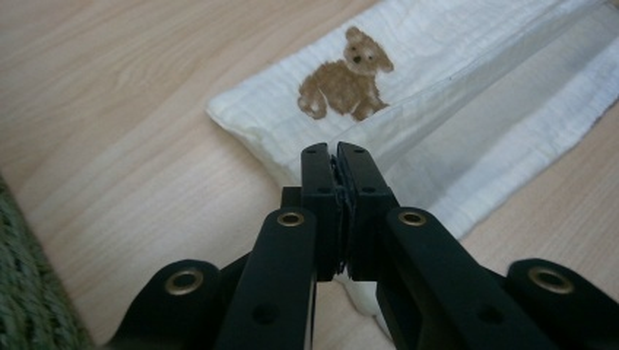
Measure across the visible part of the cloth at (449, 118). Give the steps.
Actual size ≈ 23.4 cm
Edges: (212, 118), (596, 118)
Size in pixels = 596 - 212 = 384 px
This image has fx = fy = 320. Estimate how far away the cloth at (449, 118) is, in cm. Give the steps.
Distance = focal length × actual size / size in pixels = 320 × 23.4 / 384 = 19.5 cm
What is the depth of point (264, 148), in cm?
17.0
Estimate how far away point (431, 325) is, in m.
0.054
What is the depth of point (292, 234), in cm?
7.1
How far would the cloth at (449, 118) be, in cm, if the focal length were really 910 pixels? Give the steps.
Distance = focal length × actual size / size in pixels = 910 × 23.4 / 384 = 55.5 cm
